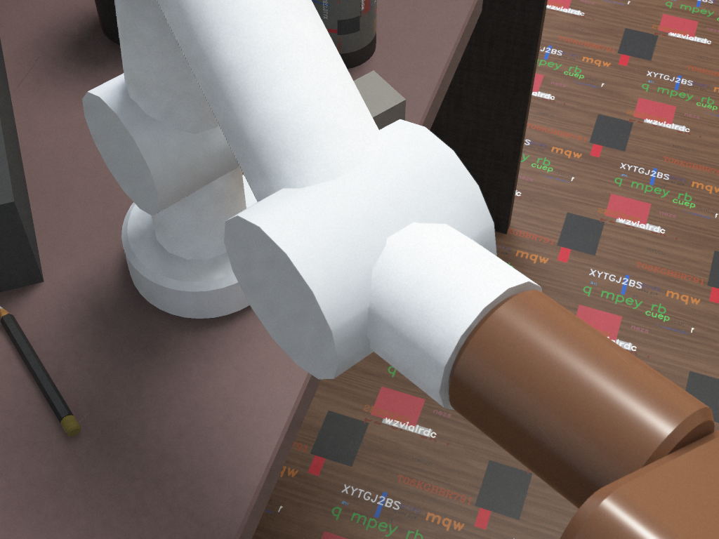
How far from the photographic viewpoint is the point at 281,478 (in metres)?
1.30

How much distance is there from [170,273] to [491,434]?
0.31 meters

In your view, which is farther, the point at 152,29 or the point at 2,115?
the point at 2,115

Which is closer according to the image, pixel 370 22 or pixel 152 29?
pixel 152 29

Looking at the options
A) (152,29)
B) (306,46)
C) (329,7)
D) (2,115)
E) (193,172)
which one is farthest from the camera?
(329,7)

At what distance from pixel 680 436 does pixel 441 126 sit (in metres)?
1.07

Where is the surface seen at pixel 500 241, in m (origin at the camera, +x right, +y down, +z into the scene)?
(0.188, -0.037, 1.508)

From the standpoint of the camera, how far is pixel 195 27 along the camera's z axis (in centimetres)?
43.6

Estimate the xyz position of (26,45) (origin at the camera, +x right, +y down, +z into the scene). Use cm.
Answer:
(-24.0, -16.1, 82.1)

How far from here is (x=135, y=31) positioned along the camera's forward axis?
1.687ft

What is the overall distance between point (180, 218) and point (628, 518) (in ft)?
1.25

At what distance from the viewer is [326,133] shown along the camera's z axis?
42.3cm

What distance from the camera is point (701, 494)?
1.065 feet

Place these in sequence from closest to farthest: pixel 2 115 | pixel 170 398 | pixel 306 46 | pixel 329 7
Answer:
pixel 306 46 < pixel 170 398 < pixel 2 115 < pixel 329 7

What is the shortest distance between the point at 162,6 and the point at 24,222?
257 millimetres

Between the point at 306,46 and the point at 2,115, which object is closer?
the point at 306,46

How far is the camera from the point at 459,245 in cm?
40.9

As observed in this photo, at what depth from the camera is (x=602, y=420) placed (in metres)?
0.36

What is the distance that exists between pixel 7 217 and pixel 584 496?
0.40 metres

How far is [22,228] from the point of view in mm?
651

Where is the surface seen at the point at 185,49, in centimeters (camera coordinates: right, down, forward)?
(-6.8, -8.6, 44.6)

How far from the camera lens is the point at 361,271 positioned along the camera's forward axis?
405 millimetres

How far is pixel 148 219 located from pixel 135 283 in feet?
0.13
